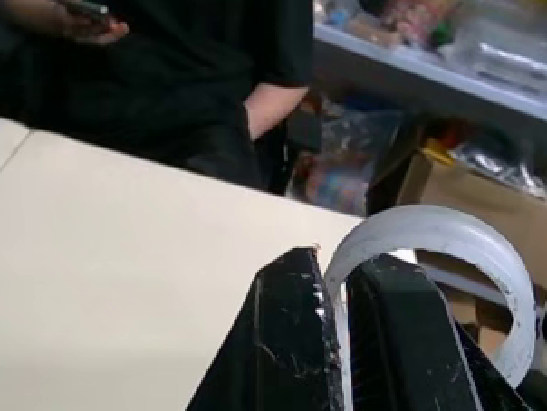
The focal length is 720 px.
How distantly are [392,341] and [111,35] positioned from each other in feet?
3.640

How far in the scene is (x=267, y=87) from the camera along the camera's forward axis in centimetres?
122.2

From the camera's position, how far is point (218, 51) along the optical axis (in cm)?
119.6

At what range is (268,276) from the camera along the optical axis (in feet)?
0.276

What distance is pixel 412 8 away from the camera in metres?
1.616

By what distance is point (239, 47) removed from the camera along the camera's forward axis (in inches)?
47.86

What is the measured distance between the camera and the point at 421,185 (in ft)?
5.379

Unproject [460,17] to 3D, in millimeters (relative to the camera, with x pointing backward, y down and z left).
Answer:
(-1620, -424, -419)

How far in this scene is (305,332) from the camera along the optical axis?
75 mm

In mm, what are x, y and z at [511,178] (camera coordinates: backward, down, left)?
(-1609, -61, -529)

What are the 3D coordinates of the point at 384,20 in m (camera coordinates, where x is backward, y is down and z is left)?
(-1.623, -0.416, -0.248)

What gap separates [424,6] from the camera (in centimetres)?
161.3

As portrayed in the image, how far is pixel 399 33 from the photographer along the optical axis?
63.44 inches
